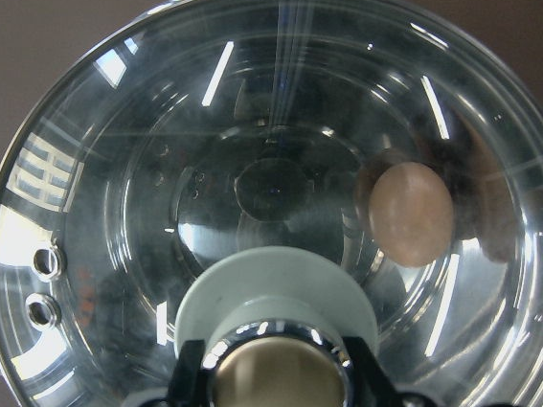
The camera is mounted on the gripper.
What distance is the egg at pixel (410, 204) from the robot's fingertips?
(a) 17 cm
(b) 11 cm
(c) 7 cm
(d) 5 cm
Answer: b
